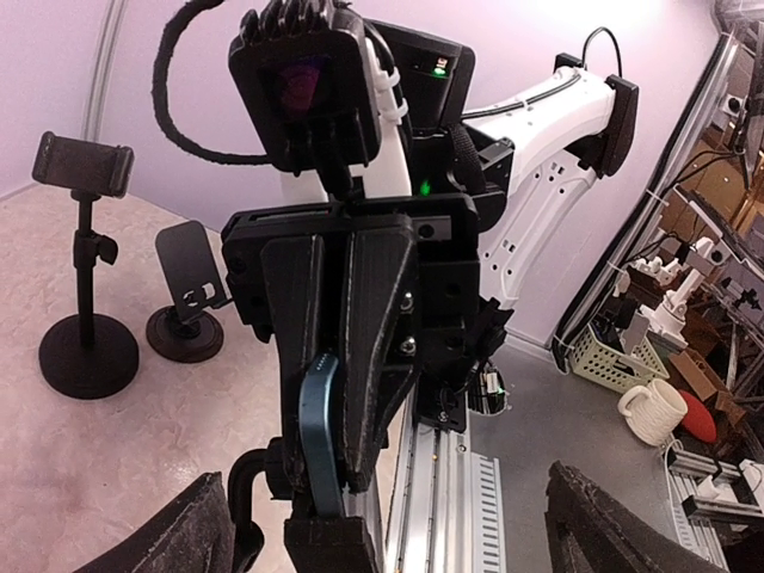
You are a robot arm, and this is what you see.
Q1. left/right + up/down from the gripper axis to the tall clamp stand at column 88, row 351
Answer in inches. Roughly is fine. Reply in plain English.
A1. Shift 12 inches left and 5 inches down.

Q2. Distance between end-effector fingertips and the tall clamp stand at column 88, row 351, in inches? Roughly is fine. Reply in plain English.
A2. It's 16 inches.

